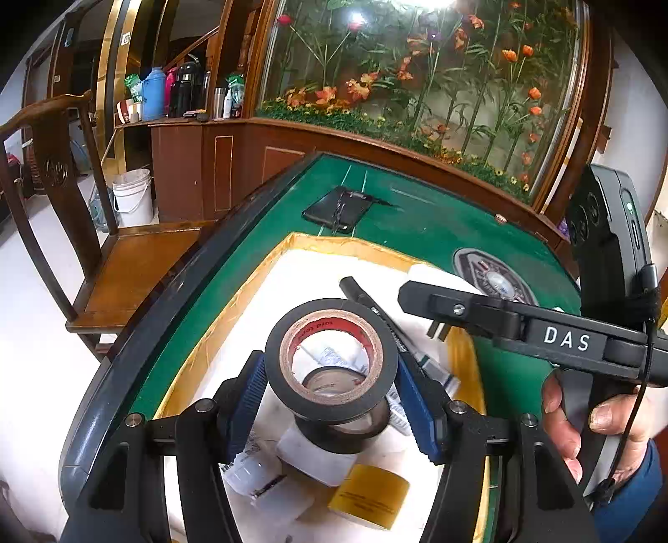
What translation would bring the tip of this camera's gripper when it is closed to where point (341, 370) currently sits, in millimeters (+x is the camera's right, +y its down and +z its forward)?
(8, 19, 31)

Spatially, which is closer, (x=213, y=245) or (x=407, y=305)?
(x=407, y=305)

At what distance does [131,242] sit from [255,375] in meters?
0.790

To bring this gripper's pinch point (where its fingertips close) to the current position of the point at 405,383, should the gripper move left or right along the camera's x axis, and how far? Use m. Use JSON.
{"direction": "right", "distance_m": 0.033}

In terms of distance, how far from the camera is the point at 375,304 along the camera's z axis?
0.239 meters

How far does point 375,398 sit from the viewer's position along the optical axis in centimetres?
9.9

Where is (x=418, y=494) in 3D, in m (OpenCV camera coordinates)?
(0.059, 0.138, 0.123)

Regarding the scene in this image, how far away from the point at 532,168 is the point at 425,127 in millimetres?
719

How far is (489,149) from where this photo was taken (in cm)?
108.8

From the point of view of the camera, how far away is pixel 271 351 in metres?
0.112

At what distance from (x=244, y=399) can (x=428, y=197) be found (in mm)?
625

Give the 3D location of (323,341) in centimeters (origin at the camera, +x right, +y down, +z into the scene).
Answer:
(-0.5, 4.1, 19.6)

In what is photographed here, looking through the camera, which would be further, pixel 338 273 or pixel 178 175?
pixel 178 175

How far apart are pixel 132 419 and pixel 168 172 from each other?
163.6 centimetres

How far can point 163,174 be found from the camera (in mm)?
1216

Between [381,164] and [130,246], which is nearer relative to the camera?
[130,246]

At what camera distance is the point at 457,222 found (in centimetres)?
50.4

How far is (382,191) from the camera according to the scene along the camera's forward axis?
52.0 cm

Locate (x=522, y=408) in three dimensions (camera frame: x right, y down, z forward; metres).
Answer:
(0.204, 0.127, 0.194)

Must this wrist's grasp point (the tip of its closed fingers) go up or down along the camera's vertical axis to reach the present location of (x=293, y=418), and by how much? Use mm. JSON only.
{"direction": "down", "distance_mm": 45}

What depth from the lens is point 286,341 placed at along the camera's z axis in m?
0.116

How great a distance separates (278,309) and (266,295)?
0.064 feet

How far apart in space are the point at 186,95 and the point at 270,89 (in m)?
0.511

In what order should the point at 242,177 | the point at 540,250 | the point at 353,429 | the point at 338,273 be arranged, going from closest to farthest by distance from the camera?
1. the point at 353,429
2. the point at 338,273
3. the point at 540,250
4. the point at 242,177

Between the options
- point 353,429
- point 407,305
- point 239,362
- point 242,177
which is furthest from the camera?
point 242,177

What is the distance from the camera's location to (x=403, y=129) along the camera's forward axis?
1128mm

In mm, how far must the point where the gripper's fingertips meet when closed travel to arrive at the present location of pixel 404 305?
54
